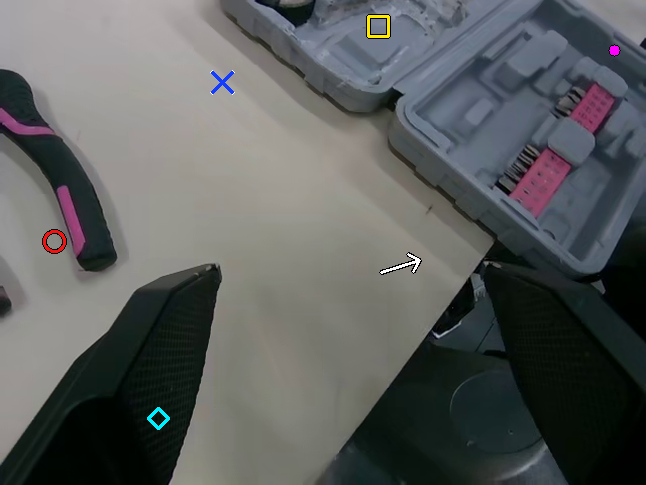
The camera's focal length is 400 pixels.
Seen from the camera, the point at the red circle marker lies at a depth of 14.7 centimeters.
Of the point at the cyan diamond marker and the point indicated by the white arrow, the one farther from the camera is the point indicated by the white arrow.
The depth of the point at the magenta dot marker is 25.9 centimeters.
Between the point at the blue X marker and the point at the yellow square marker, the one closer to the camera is the point at the blue X marker.
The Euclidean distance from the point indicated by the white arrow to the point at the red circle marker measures 14.4 centimeters.
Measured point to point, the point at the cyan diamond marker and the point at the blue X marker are 17.1 centimeters apart.
